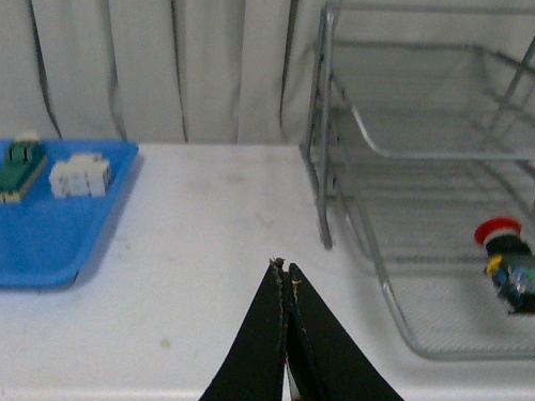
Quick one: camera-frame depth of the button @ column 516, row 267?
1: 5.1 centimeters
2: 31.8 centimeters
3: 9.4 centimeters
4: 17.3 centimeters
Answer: 2: 31.8 centimeters
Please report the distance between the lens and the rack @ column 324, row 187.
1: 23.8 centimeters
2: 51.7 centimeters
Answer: 2: 51.7 centimeters
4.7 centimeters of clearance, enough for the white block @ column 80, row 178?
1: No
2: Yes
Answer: 1: No
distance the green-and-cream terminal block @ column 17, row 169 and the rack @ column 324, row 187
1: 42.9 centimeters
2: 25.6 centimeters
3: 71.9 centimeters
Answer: 1: 42.9 centimeters
